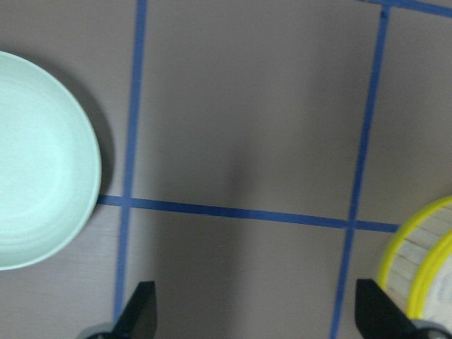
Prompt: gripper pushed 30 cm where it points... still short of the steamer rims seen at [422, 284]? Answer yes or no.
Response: no

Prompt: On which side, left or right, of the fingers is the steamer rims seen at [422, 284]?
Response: right

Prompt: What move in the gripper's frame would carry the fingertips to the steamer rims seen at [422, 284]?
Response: 16.7 cm right; 6.2 cm down; 13.4 cm forward

